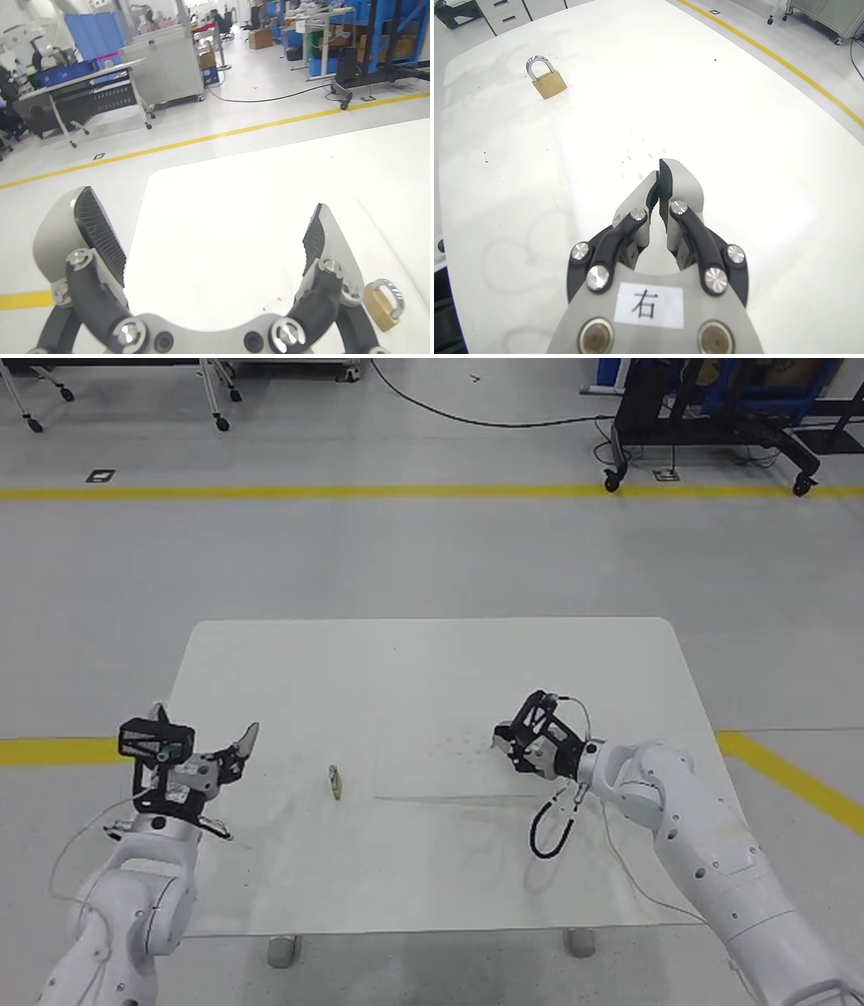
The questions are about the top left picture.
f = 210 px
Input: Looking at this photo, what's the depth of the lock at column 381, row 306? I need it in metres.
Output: 0.21 m.
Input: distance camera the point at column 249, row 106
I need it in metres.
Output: 2.56 m.
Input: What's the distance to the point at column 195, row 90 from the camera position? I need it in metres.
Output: 2.99 m.
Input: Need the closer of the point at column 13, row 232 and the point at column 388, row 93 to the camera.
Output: The point at column 13, row 232.
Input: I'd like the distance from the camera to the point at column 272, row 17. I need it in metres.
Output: 5.49 m.
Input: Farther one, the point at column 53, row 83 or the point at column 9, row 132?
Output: The point at column 9, row 132.
